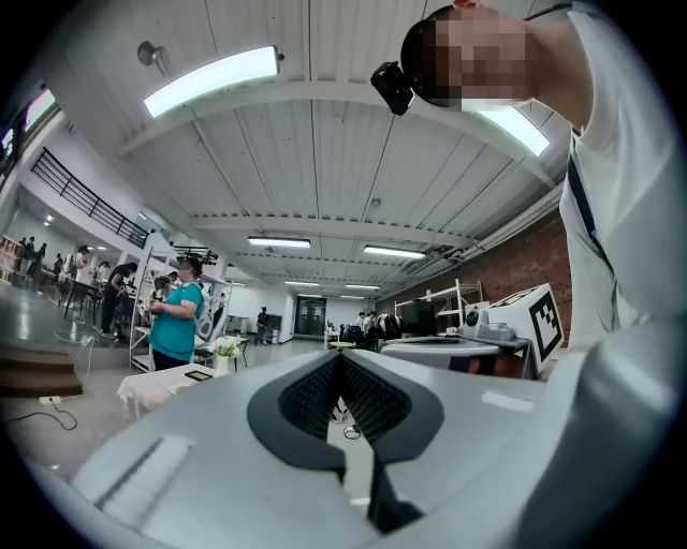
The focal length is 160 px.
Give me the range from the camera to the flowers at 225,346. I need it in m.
0.73 m
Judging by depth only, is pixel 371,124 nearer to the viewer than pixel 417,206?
yes
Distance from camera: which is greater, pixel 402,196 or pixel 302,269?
pixel 302,269
